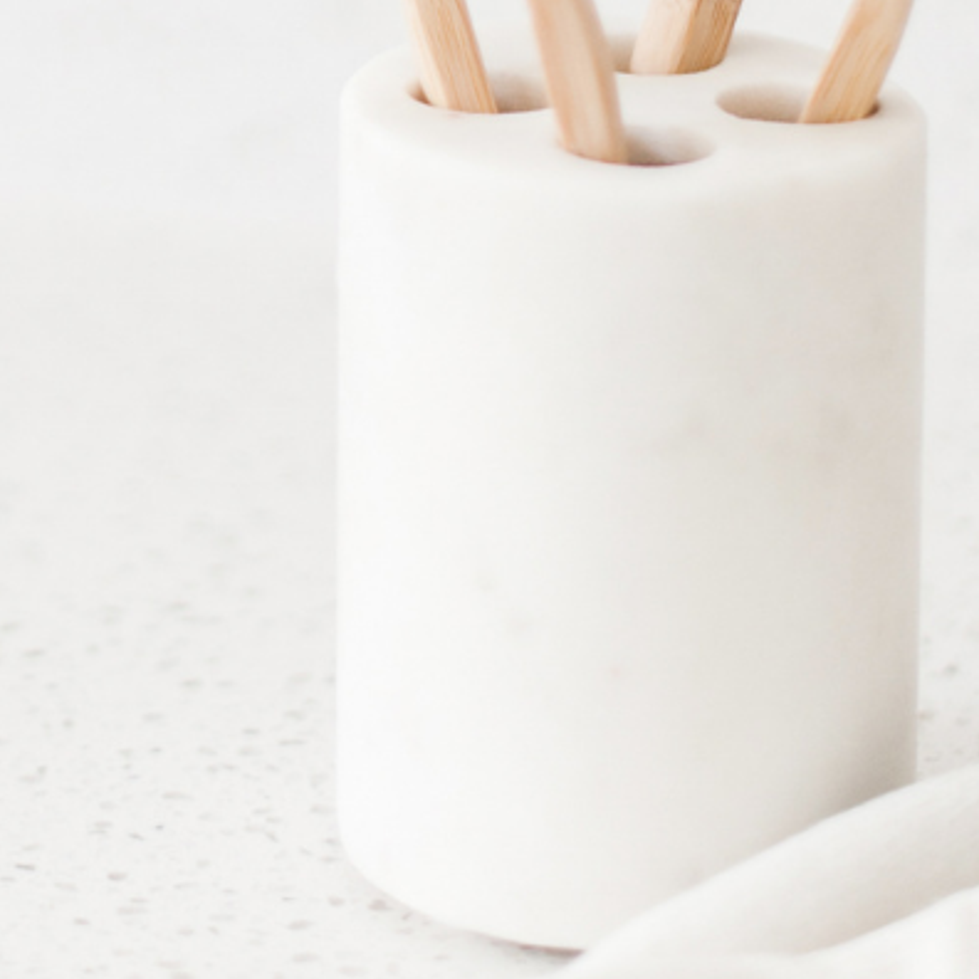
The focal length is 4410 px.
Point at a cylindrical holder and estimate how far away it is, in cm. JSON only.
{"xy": [621, 485], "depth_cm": 56.6}
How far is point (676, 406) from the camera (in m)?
0.563
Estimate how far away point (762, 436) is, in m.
0.566
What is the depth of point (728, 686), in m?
0.573
